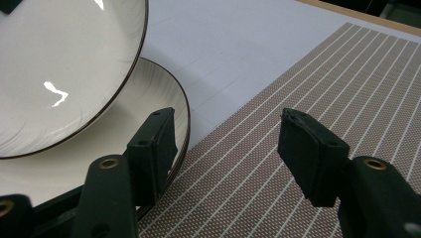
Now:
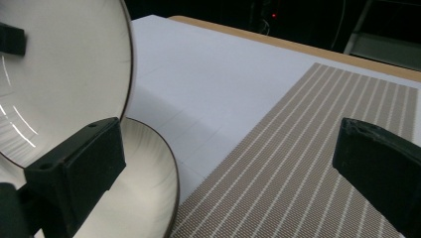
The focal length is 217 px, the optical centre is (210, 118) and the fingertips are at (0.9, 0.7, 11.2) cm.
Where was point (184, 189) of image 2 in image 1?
[194, 135]
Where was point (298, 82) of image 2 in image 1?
[325, 41]
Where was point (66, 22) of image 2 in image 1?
out of view
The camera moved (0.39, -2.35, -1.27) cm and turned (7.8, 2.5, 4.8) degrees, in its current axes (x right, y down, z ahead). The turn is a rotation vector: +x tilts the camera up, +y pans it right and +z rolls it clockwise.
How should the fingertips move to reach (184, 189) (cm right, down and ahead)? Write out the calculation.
Same point in image 1: (194, 135)
Lens distortion: small
Corrected for the turn = (194, 135) rotated by (-7.8, -2.5, -4.8) degrees = (187, 167)
Shift in y = 167 - 189 = -22 px
Pixels from centre = 167 - 118 = 49 px
Depth = (focal length * move down - pixels from centre * move ahead) / shift = (217 * (-2.35) - 49 * (-1.27)) / (-22) = (-509.95 - (-62.23)) / (-22) = -447.72 / (-22) = 20.4 cm
Right of the camera = (x - centre x) * depth / focal length = (184 - 210) * 20.4 / 217 = -2.4 cm
Down from the camera = (y - centre y) * depth / focal length = (189 - 118) * 20.4 / 217 = 6.7 cm
Offset = (right, down, depth) - fingertips = (-2.4, 6.7, 20.4) - (0.9, 0.7, 11.2) = (-3.3, 6.0, 9.2) cm
Between the fingers? no
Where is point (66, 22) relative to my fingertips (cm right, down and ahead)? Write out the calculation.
Same point in image 1: out of view, so can't triangulate
Depth by eye ≈ 17.2 cm
Right of the camera ≈ -11.6 cm
Down from the camera ≈ -7.8 cm
Offset = (right, down, depth) - fingertips = (-11.6, -7.8, 17.2) - (0.9, 0.7, 11.2) = (-12.5, -8.5, 6.0) cm
Between the fingers? no
